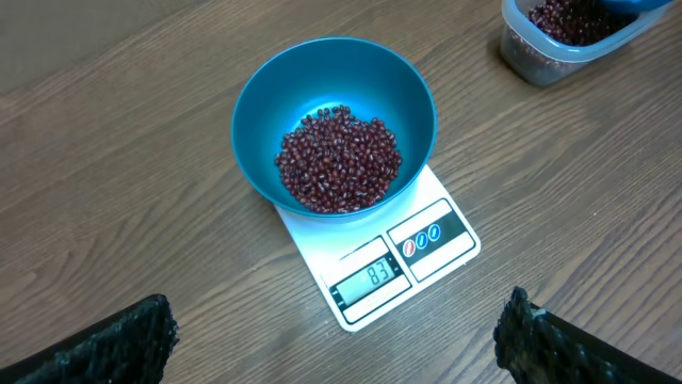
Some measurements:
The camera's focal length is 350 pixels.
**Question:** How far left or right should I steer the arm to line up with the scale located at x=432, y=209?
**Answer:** right by 3.4 inches

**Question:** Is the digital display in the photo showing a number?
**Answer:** Yes, the display is showing a number.

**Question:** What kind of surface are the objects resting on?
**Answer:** A brown wood-grain surface

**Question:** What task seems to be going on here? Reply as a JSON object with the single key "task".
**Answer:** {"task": "weighing dark red beans in a bowl on a digital scale"}

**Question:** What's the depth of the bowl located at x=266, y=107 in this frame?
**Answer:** 12.5 inches

